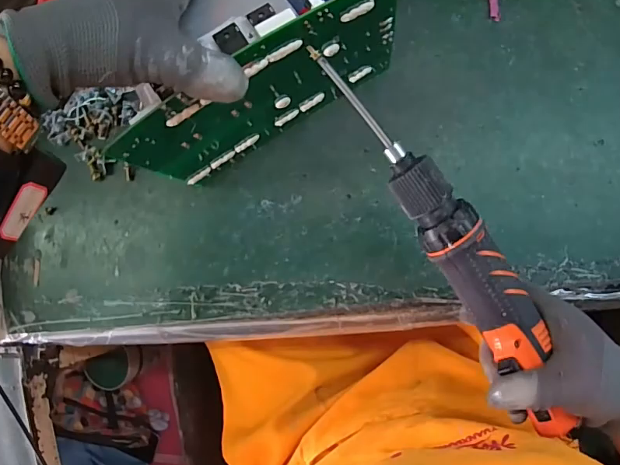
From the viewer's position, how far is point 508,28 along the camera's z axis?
1.231ft

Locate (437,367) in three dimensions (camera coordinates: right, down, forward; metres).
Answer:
(0.135, 0.139, 0.476)

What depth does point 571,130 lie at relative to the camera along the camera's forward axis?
361 mm

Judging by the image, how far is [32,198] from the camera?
0.250 meters

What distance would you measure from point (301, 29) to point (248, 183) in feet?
0.574

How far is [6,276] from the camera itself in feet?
1.404

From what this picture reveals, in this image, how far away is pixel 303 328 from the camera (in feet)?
1.270

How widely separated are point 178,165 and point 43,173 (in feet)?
0.329

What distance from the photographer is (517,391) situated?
0.259 metres

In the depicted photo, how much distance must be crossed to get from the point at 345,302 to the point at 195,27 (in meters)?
0.234

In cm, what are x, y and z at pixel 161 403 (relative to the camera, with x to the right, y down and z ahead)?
(-27.0, 30.5, 79.8)

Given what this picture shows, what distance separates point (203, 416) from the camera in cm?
84.2

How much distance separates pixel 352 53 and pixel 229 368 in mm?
368

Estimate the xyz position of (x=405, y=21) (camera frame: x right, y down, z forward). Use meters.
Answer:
(0.083, -0.188, 0.389)

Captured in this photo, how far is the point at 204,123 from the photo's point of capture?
11.62 inches

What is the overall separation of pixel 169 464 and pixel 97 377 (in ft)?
0.836

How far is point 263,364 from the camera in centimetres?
51.5

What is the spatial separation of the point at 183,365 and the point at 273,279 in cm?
52.0
